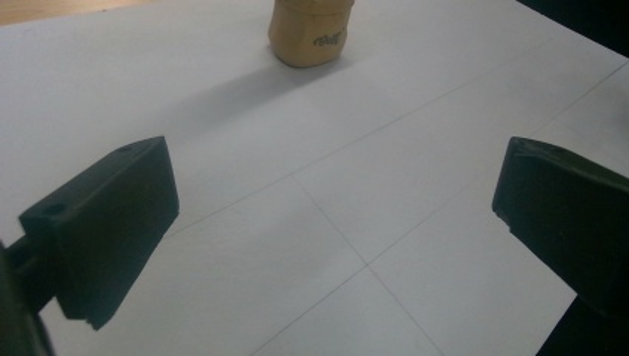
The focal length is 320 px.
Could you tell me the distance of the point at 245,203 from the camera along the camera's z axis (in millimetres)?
240

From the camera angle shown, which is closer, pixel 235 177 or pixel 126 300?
pixel 126 300

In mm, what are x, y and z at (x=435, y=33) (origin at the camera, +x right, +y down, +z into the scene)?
(166, -199, 441)

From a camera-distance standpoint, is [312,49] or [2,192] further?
[312,49]

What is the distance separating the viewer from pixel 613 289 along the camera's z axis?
0.203 feet

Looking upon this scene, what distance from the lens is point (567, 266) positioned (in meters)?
0.070

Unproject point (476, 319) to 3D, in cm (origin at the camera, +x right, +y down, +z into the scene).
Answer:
(10.9, 9.5, 21.5)

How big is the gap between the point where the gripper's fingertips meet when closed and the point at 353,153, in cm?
18.2

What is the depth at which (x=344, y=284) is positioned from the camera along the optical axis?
216 mm

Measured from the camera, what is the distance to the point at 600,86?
42.2cm

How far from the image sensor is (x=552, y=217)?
7.2 cm

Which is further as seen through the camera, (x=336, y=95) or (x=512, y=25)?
(x=512, y=25)

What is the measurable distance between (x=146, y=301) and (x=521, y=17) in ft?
2.089

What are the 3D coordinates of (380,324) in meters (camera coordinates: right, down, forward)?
(0.042, 0.093, 0.204)

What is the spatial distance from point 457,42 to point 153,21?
383 millimetres

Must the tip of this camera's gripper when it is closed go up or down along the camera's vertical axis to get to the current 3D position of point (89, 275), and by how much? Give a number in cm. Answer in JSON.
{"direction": "down", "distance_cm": 2.2}

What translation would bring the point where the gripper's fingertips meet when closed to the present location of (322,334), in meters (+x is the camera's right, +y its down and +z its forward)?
(0.000, 0.099, 0.087)

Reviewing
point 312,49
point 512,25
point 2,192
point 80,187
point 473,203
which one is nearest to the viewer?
point 80,187

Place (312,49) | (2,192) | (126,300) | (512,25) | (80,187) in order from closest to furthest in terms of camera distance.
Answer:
(80,187), (126,300), (2,192), (312,49), (512,25)

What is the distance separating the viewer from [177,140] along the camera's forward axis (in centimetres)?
26.6

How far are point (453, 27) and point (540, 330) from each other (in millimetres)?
402

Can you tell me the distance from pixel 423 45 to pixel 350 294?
0.343m

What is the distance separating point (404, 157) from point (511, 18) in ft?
1.280

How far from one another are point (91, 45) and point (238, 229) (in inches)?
10.08

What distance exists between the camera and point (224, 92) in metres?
0.308

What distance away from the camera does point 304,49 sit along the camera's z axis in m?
0.325

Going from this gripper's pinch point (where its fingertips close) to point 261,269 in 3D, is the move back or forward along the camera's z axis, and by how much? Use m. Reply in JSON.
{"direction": "forward", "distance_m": 0.105}
